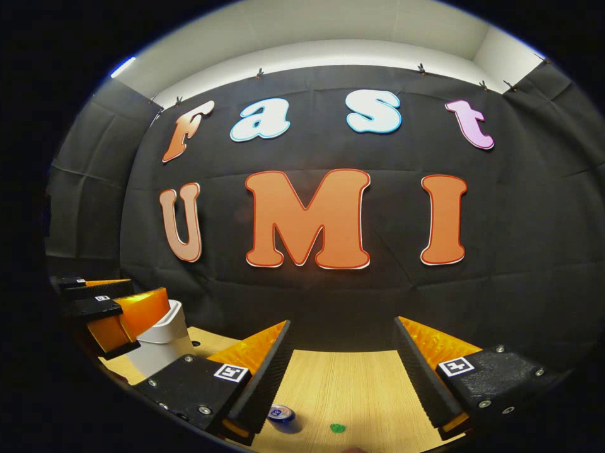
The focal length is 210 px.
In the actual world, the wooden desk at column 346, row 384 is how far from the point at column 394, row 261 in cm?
44.0 centimetres
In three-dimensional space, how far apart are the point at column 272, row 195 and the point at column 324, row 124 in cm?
30.7 centimetres
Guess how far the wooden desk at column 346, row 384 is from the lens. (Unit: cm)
38.5 centimetres
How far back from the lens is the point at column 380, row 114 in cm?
52.5 centimetres
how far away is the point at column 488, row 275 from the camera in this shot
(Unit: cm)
43.1 centimetres
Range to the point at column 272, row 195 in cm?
57.8 centimetres
